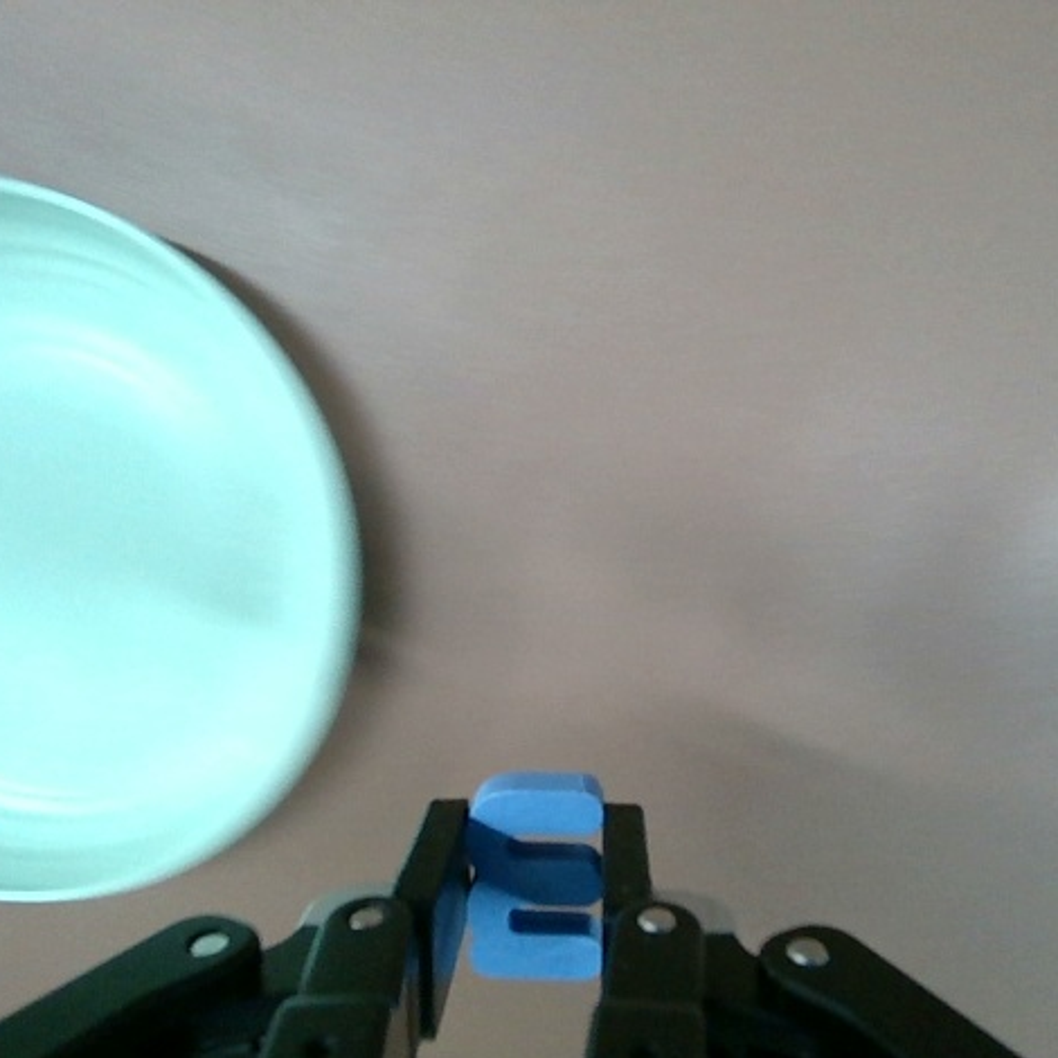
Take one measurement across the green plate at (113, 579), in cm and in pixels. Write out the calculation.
Real size ≈ 18.6 cm
Opposite edges: (110, 217), (110, 892)
Size in pixels = 892 − 217 = 675 px
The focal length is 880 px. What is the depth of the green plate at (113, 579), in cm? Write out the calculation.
Distance from the camera = focal length × real size ÷ size in pixels = 880 × 18.6 ÷ 675 = 24.2 cm
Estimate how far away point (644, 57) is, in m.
0.234
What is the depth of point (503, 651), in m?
0.262
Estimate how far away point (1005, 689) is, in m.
0.261
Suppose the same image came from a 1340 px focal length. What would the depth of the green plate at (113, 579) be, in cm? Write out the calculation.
Distance from the camera = focal length × real size ÷ size in pixels = 1340 × 18.6 ÷ 675 = 36.9 cm
